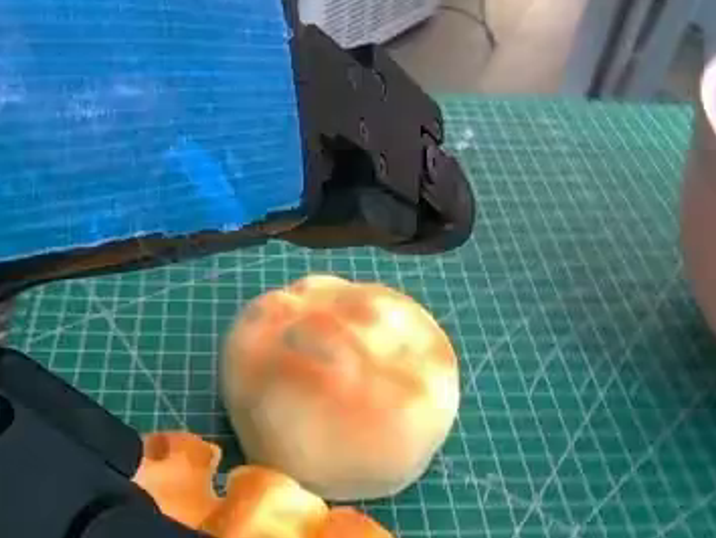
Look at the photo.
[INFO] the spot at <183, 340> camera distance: 292 mm
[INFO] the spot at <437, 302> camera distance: 330 mm
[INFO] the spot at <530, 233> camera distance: 378 mm
